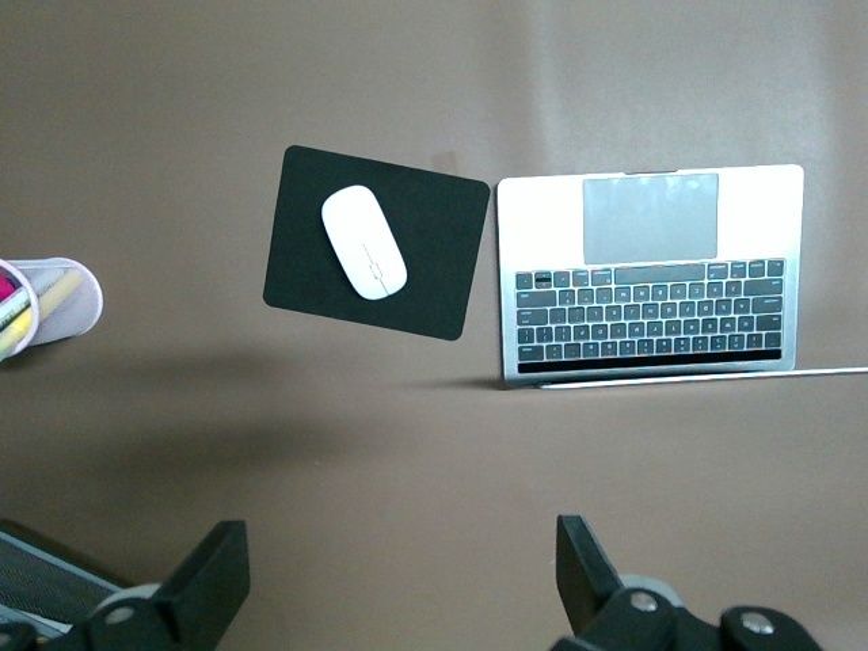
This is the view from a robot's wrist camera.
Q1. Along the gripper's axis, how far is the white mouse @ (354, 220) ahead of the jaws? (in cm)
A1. Close to 35.0 cm.

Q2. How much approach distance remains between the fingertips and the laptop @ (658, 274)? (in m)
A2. Something like 0.368 m.

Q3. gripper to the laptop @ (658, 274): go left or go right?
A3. I'd say right.

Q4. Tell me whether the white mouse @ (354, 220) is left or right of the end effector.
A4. Left, I think.

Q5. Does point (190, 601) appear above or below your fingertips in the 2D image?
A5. In the 2D image, point (190, 601) is below the fingertips.

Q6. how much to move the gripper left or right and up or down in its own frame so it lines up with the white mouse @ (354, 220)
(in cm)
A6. Shift 7.0 cm to the left and 13.8 cm up.

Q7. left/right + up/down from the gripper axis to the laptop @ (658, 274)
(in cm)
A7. The sideways and vertical offset from the gripper's axis to the laptop @ (658, 274) is 22.9 cm to the right and 8.7 cm up.

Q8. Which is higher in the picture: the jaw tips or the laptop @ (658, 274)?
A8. In the picture, the laptop @ (658, 274) appears higher than the jaw tips.

